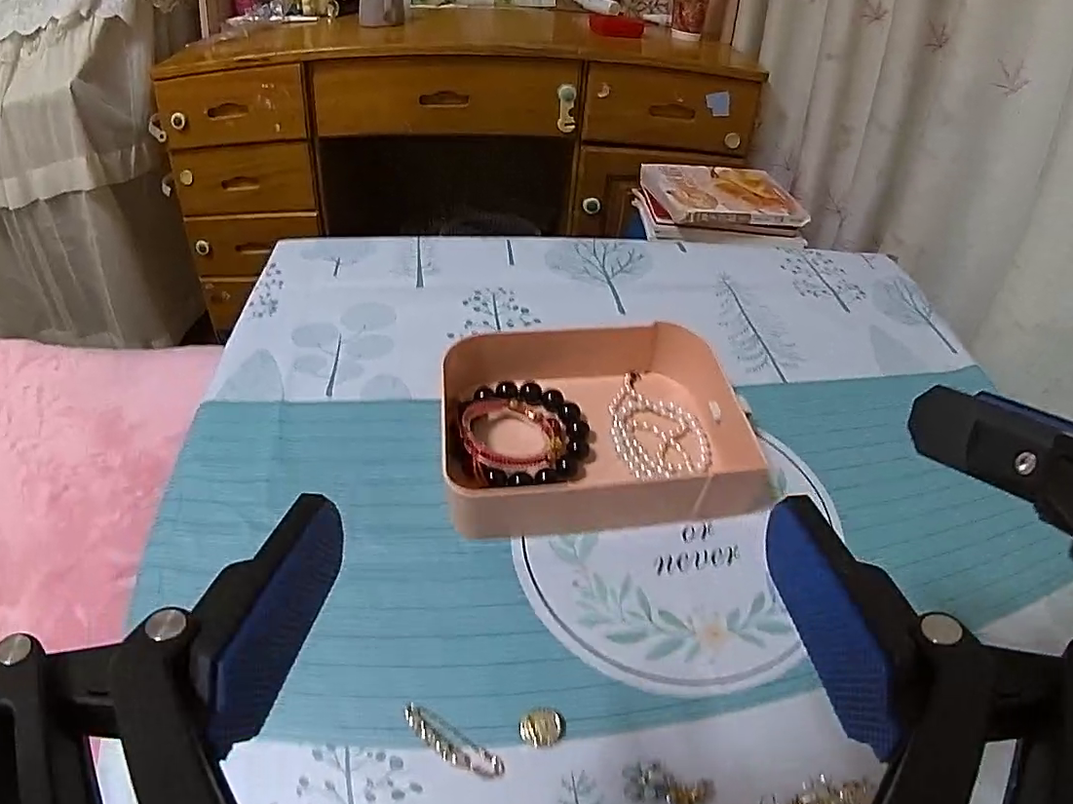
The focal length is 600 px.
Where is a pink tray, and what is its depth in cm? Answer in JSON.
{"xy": [608, 512], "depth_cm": 31.9}
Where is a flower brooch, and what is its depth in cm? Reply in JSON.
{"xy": [669, 784], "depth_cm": 22.0}
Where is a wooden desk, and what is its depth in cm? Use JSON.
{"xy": [452, 100], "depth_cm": 100.2}
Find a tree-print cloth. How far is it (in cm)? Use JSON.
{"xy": [376, 559], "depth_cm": 30.7}
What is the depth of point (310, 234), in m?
1.153
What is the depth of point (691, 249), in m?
0.575
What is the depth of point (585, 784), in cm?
22.0
